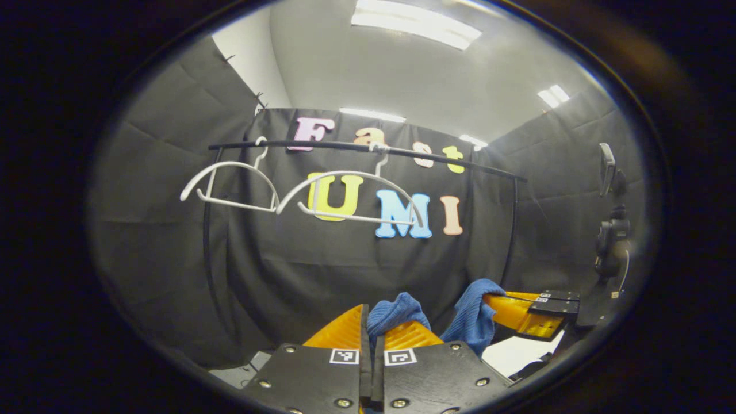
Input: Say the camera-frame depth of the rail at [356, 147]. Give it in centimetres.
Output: Roughly 39.2 centimetres.
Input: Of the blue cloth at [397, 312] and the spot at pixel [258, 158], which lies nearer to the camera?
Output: The blue cloth at [397, 312].
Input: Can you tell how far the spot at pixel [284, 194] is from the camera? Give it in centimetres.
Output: Roughly 101.1 centimetres.
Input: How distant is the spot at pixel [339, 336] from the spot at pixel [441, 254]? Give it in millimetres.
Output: Roughly 1170 millimetres.
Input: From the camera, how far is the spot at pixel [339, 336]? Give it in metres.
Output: Roughly 0.080 metres.
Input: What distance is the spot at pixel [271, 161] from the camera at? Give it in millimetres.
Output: Roughly 1024 millimetres.
